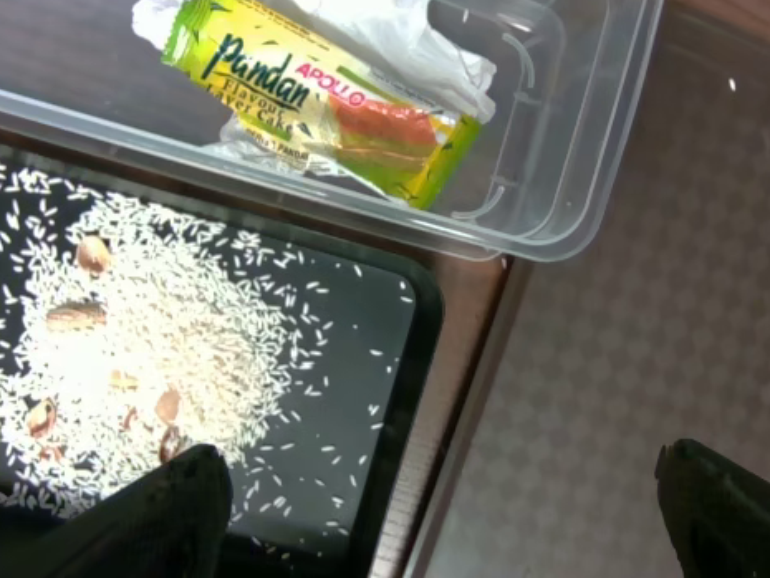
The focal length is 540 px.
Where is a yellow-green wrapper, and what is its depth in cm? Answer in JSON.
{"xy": [320, 106], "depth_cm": 24.7}
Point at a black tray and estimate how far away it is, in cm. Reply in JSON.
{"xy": [389, 323], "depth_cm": 28.9}
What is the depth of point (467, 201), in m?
0.29
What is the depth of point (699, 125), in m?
0.30
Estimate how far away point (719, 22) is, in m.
0.30
